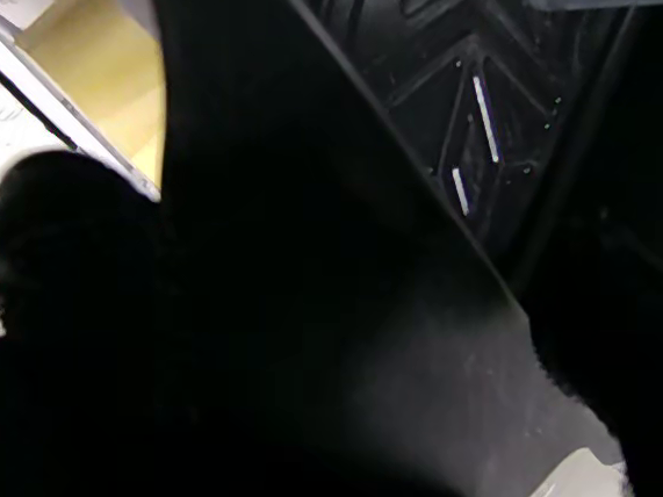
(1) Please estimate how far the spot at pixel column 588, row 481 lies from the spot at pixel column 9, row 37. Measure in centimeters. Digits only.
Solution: 56.1
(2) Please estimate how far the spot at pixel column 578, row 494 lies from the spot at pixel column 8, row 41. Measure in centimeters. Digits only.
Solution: 56.1
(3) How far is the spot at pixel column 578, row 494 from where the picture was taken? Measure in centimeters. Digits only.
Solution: 55.9
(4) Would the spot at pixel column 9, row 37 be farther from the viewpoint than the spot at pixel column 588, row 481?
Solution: nope
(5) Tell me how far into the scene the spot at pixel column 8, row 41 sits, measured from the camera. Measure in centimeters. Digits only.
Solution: 37.0
